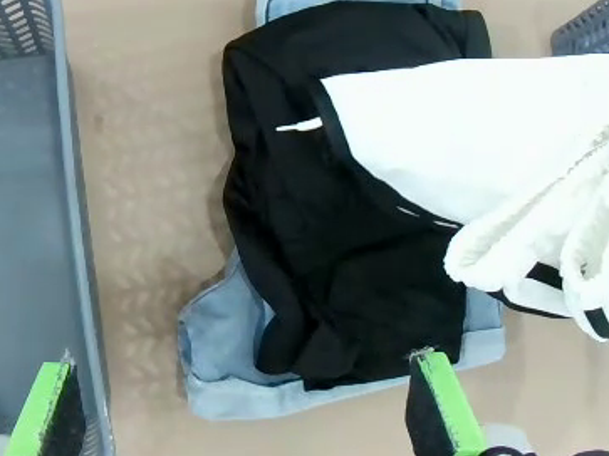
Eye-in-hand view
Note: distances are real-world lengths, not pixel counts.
The point at 423,223 and the point at 608,124 sit about 22 centimeters from each other.
In camera coordinates, the point at 67,0 has a depth of 43 centimeters.
The distance from the point at 14,166 to the point at 274,264 is 21 centimeters.
The point at 324,212 and the point at 67,0 sit about 26 centimeters from each other.
Measured from the camera, the point at 274,264 is 41 centimeters away.
